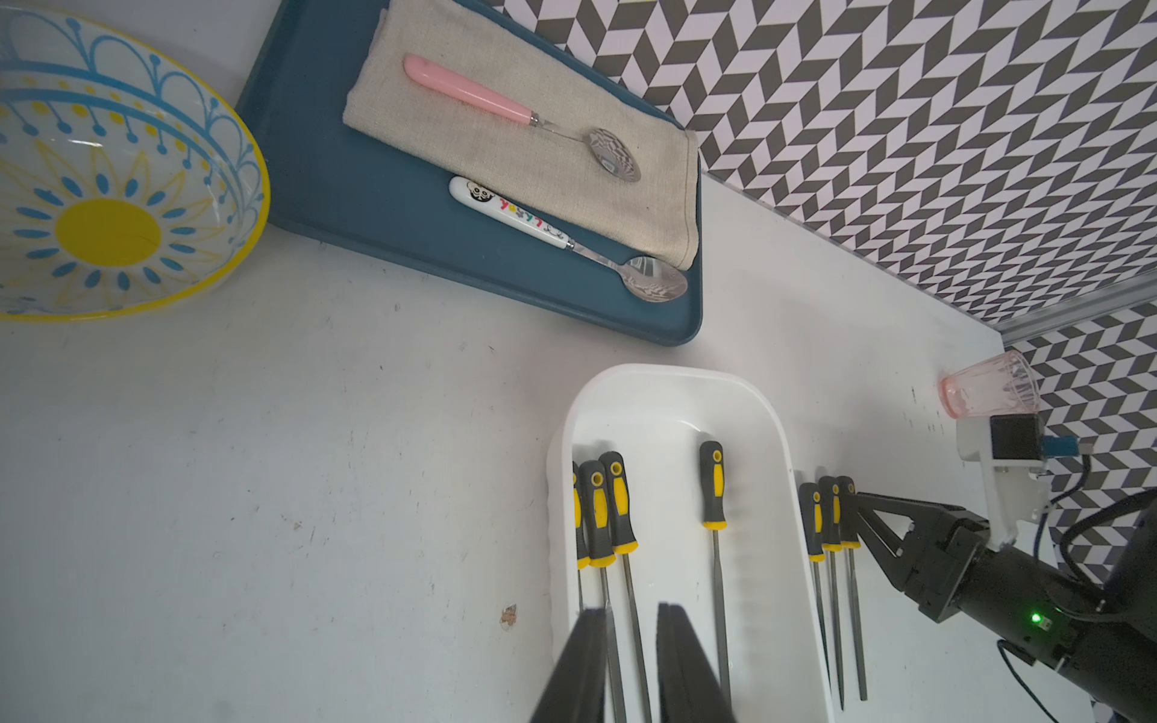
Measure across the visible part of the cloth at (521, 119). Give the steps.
Real size ≈ 28.3 cm
Opposite edges: (370, 49), (695, 199)
Size in pixels = √((695 - 370)² + (199 - 49)²) = 358 px
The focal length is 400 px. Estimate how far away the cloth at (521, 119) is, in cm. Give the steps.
Distance = focal length × real size / size in pixels = 400 × 28.3 / 358 = 31.6 cm
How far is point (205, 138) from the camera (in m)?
0.212
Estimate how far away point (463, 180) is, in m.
0.289
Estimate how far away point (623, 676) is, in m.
0.261
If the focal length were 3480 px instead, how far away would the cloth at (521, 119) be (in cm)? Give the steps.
Distance = focal length × real size / size in pixels = 3480 × 28.3 / 358 = 275.1 cm
